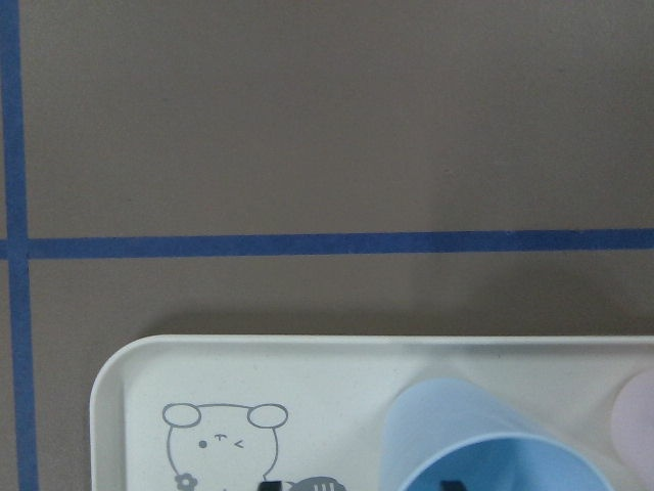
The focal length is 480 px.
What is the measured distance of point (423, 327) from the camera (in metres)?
0.228

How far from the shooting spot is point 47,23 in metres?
0.223

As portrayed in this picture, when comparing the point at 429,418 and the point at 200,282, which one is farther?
the point at 200,282

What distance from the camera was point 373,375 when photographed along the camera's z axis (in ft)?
0.744

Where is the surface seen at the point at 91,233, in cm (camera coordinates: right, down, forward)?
(-11.3, -0.7, 22.7)

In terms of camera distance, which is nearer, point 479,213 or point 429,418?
point 429,418

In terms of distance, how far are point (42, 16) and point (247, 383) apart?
0.199 metres

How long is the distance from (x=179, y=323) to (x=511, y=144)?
0.179m

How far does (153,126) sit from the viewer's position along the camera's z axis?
0.737ft

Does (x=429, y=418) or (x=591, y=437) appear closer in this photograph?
(x=429, y=418)

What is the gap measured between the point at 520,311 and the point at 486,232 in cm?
4.1

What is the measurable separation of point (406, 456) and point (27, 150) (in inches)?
8.54

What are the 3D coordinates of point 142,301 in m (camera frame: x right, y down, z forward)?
(-0.089, 0.025, 0.228)

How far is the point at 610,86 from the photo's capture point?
8.75 inches

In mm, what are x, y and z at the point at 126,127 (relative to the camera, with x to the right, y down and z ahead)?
(-95, -57, 225)

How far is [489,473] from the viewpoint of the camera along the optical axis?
219mm

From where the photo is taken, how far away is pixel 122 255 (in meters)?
0.227

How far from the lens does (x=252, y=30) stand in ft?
0.730

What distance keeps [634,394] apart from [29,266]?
0.287 m

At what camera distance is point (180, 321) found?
0.749 feet

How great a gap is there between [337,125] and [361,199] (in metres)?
0.037
